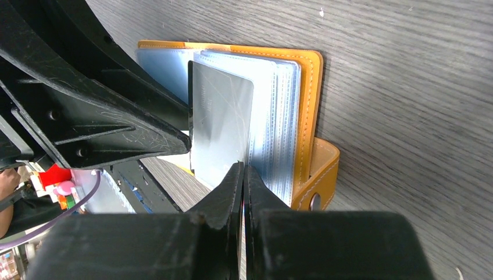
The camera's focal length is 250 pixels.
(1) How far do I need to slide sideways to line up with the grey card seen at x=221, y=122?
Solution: From here, 1.3cm to the left.
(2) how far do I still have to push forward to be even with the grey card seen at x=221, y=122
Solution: It's 2.5cm.
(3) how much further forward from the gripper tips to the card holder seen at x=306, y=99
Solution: The card holder seen at x=306, y=99: 1.0cm.
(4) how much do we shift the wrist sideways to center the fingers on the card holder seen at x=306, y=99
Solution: Close to 3.1cm to the right.
